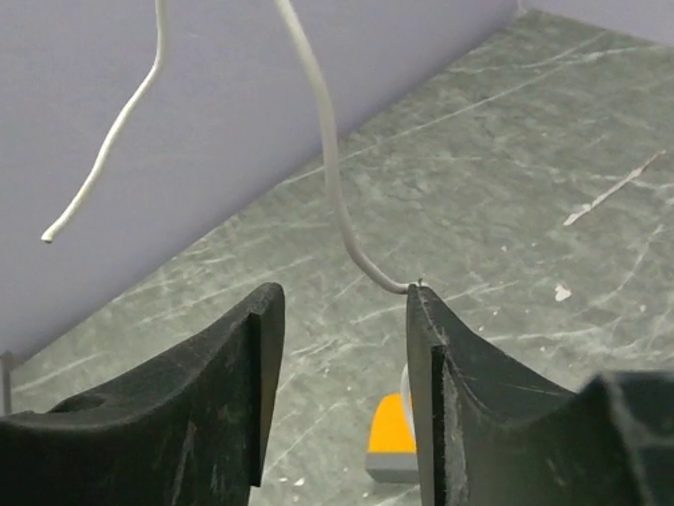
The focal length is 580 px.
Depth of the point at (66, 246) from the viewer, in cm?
58.8 cm.

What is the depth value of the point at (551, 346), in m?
0.383 m.

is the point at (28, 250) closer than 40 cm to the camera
No.

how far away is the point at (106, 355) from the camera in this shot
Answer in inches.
22.2 in.

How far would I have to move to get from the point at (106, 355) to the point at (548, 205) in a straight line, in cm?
42.5 cm.

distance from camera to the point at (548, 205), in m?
0.462 m.

